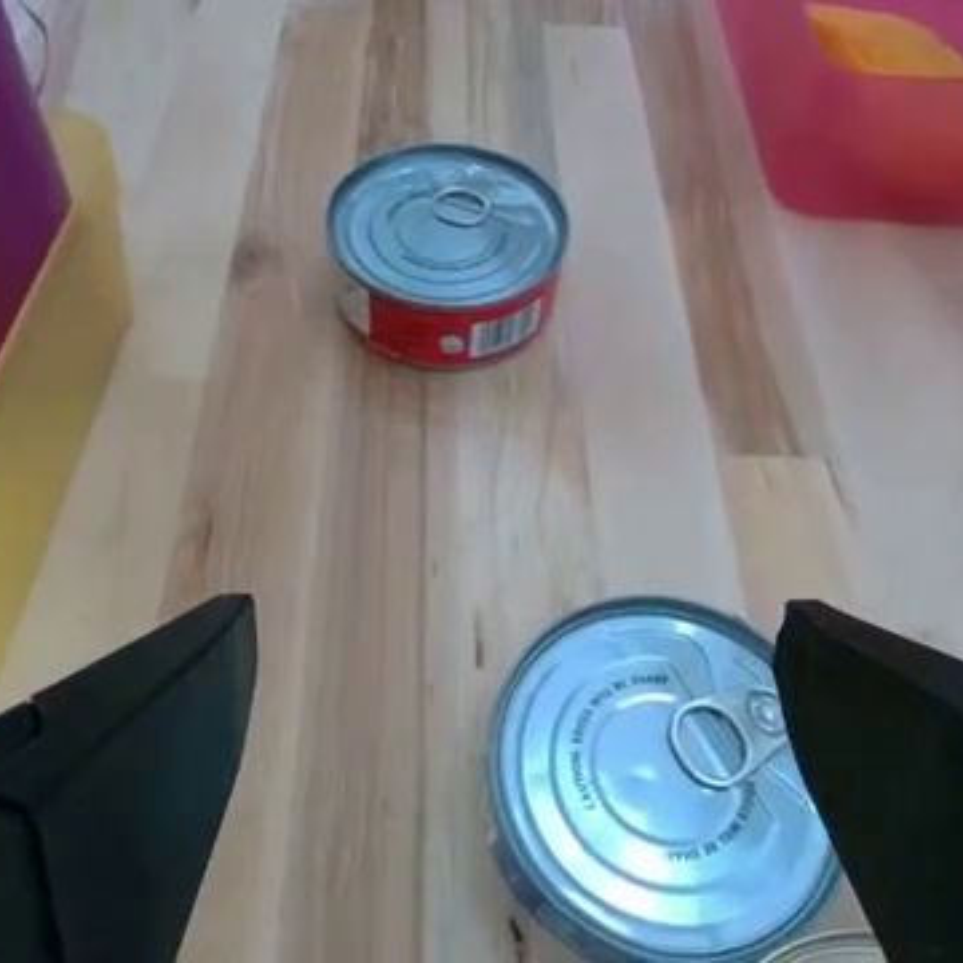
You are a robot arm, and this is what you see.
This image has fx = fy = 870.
Question: Which of the silver can seen at (662,846) or the red-labelled can seen at (448,223) leaves more empty space between itself and the top of the image?
Answer: The silver can

Question: A box must be placed so both the red-labelled can seen at (448,223) and the silver can seen at (662,846) are to its right in the image. Which one should it sit just beside, the red-labelled can seen at (448,223) or the silver can seen at (662,846)?
Answer: The red-labelled can

Question: Between saying the silver can seen at (662,846) is on the photo's right and saying it is on the photo's left, which is the mistake, the first or the second?
Answer: The second

Question: After exchanging the positions of the silver can seen at (662,846) and the red-labelled can seen at (448,223), would the camera see the red-labelled can seen at (448,223) as the more distant of the two?
Answer: No

Question: If the silver can seen at (662,846) were perfectly sharp in this shot, would any blur on the red-labelled can seen at (448,223) come from it being in front of the focus or behind the focus?
Answer: Behind the focus

